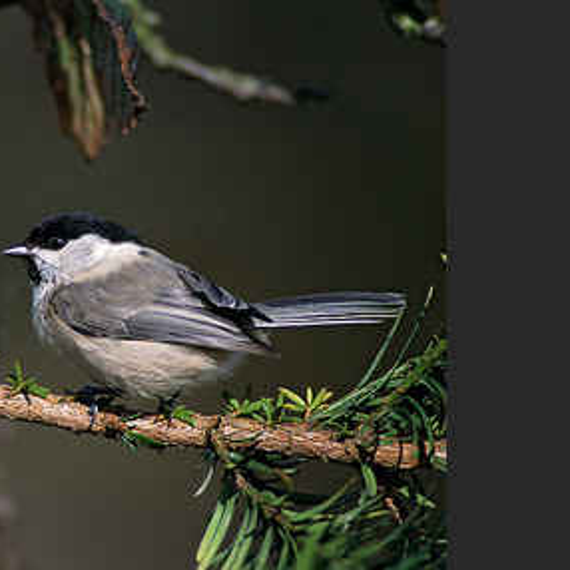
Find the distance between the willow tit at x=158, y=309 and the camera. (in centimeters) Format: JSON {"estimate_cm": 37.0}
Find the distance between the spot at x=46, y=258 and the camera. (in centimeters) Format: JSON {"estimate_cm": 38.4}
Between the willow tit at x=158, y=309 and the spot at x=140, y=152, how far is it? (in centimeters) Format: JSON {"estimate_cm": 4.7}
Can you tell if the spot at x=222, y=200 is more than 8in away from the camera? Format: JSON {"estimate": true}
